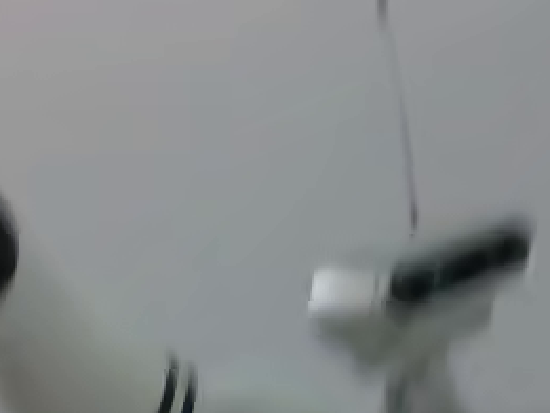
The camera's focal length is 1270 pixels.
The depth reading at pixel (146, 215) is 832 millimeters.
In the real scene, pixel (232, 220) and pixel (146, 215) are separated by 55 millimeters, point to point.
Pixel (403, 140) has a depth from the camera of 835 millimeters.
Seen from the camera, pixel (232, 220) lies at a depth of 831 millimeters.
